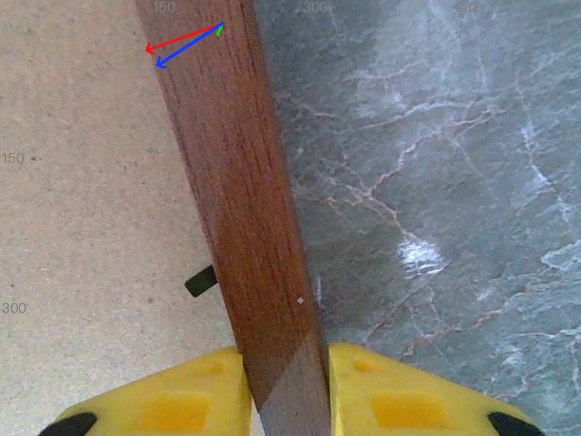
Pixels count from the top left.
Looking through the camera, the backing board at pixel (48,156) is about 0.085 meters away.
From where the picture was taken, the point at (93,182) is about 0.087 meters away.
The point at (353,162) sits 0.086 meters from the camera.
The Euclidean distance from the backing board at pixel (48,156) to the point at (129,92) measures 0.021 meters.
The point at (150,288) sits 0.096 meters from the camera.
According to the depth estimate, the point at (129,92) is 0.080 meters from the camera.
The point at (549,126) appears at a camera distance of 0.083 meters.
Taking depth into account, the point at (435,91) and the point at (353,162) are 0.020 meters apart.
